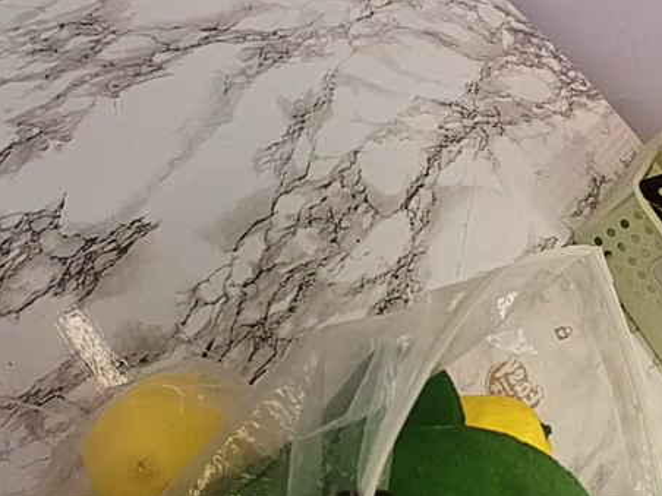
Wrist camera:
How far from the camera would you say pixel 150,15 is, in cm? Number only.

34.0

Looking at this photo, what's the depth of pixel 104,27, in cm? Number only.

31.9

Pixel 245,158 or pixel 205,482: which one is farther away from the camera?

pixel 245,158

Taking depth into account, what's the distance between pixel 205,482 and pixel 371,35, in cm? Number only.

39.1

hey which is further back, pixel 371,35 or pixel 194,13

pixel 371,35

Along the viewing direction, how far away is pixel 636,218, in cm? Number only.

32.3

